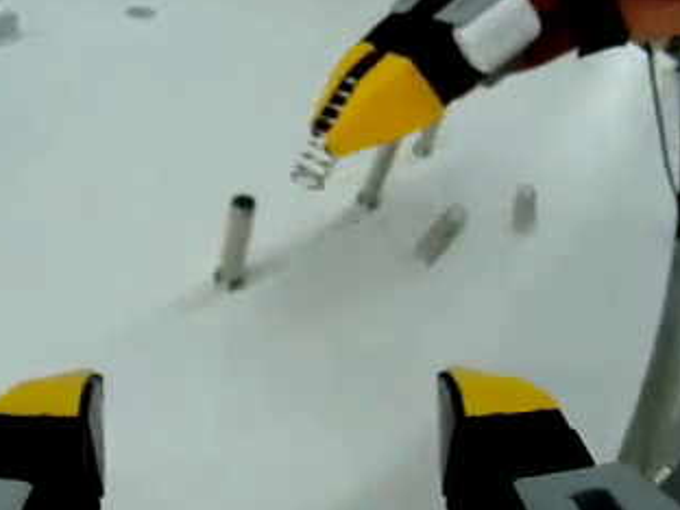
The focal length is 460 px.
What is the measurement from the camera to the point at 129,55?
0.369m

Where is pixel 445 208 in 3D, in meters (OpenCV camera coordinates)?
(0.079, -0.032, 0.337)

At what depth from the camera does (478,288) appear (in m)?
0.293

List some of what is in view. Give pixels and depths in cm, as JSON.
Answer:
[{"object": "pin", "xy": [236, 240], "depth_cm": 21.2}]

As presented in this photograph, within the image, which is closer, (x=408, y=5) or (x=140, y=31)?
(x=408, y=5)

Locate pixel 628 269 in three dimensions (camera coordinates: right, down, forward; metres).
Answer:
(0.257, 0.026, 0.355)

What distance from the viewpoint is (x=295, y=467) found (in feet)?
0.618

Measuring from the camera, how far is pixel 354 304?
258 millimetres

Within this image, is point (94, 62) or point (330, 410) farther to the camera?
point (94, 62)

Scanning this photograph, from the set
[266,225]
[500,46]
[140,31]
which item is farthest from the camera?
[140,31]

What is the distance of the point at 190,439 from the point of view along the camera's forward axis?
0.182 meters

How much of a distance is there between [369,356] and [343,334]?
0.059 ft

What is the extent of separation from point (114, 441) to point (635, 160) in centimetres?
63.7

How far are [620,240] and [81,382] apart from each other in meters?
0.433

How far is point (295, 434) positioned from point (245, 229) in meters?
0.097

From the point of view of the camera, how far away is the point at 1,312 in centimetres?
18.3

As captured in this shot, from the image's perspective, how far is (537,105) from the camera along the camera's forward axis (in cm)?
54.3

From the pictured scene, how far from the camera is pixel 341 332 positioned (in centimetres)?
24.3
